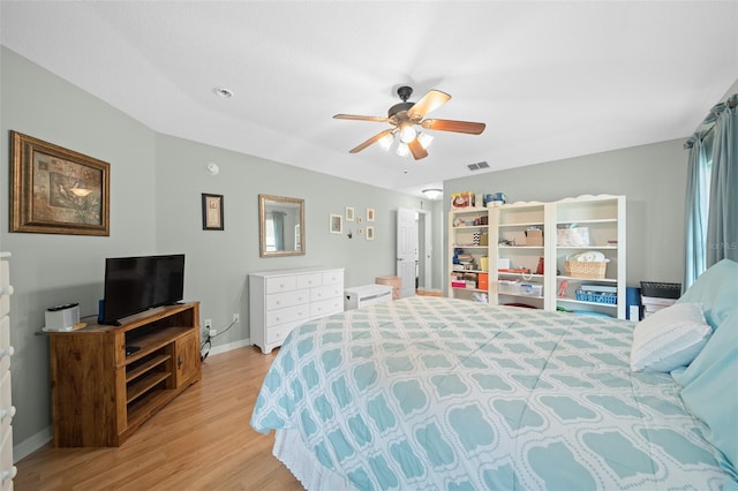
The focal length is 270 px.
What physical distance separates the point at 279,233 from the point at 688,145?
436 cm

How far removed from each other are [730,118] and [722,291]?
1.25 metres

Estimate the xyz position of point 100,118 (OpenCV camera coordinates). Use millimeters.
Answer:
(-2115, -1005, 2092)

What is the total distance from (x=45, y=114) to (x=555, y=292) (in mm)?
4917

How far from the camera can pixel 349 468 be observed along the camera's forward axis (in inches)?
44.3

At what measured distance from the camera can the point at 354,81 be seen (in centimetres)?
206

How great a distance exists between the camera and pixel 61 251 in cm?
182

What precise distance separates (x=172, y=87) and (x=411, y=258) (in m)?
4.77

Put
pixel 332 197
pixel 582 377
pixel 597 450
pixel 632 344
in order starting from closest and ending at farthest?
pixel 597 450, pixel 582 377, pixel 632 344, pixel 332 197

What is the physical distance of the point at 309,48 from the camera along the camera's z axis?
175 cm

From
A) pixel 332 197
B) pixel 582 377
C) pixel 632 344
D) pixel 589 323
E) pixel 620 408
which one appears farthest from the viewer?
pixel 332 197

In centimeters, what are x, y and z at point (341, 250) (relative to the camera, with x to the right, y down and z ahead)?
(-46, 9, 447)

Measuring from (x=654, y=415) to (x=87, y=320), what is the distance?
3.09m

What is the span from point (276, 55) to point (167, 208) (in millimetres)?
1943

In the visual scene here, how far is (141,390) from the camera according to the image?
1.92 metres

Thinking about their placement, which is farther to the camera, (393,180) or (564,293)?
(393,180)

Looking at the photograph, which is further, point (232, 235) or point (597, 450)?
point (232, 235)

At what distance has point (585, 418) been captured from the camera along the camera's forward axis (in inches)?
33.0

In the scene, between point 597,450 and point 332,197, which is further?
point 332,197

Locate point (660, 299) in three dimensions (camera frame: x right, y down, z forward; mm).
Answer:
(2928, 539, 2666)

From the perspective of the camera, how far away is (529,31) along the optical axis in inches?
61.7

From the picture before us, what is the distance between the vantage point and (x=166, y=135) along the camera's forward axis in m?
2.72

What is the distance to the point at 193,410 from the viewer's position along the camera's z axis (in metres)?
2.04
